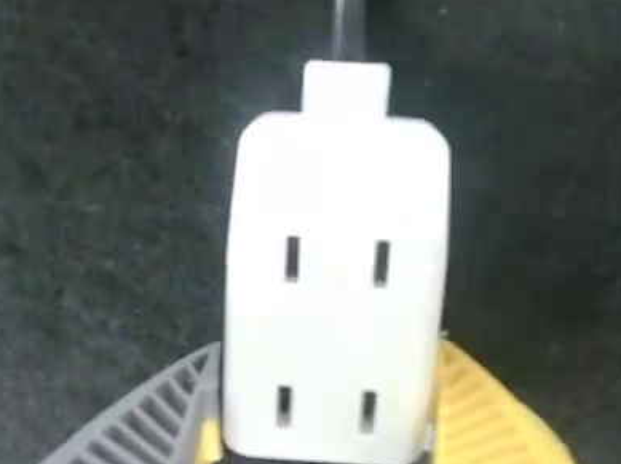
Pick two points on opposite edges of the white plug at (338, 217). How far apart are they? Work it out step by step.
True size ≈ 5.8 cm
Endpoints: (325, 461), (347, 63)
Apparent size = √((347 - 325)² + (461 - 63)²) = 399 px
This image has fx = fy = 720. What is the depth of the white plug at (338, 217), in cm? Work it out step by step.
Depth = focal length × true size / apparent size = 720 × 5.8 / 399 = 10.5 cm
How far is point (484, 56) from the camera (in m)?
0.10
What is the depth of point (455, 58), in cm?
10.5
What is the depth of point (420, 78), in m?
0.11
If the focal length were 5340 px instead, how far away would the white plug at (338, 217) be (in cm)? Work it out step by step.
Depth = focal length × true size / apparent size = 5340 × 5.8 / 399 = 77.6 cm
